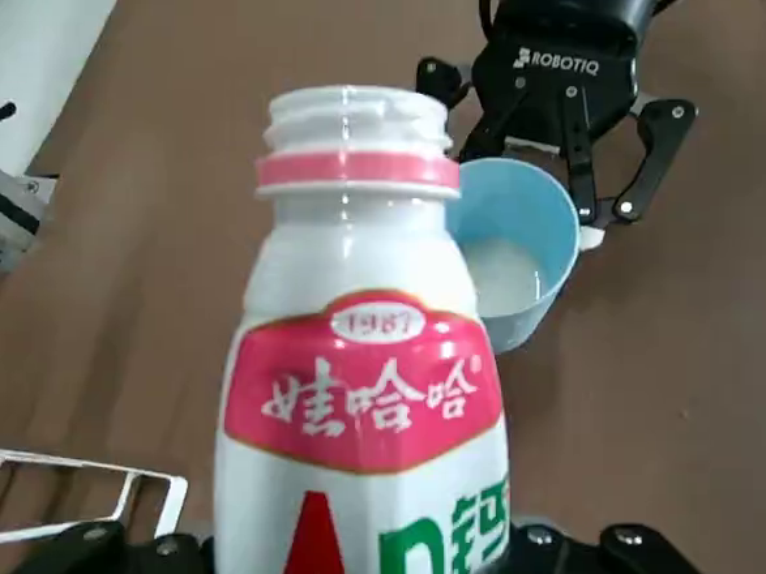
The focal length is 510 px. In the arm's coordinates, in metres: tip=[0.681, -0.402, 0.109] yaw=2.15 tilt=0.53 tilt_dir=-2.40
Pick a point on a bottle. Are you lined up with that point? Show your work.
Bottle: pixel (362, 431)
Spot straight below the gripper: (393, 484)
Error right in the picture ≈ 0.008 m (measured in the arm's xy plane; from this camera angle, the point appears left of the landing spot)
Error up in the picture ≈ 0.002 m
Picture right, in the arm's axes = (cos(yaw), sin(yaw)) = (cos(2.15), sin(2.15)) = (-0.547, 0.837)
Picture up, in the arm's axes = (-sin(yaw), cos(yaw)) = (-0.837, -0.547)
Move = error right · picture right + error up · picture up = 0.008 · (-0.547, 0.837) + 0.002 · (-0.837, -0.547) = (-0.006, 0.006) m
Goal = tip + move = (0.681, -0.402) + (-0.006, 0.006) = (0.675, -0.396) m
Distance to move = √((-0.006)² + 0.006²) = 0.008 m
Lined up (within 0.02 m)? 0.008 < 0.02, so yes
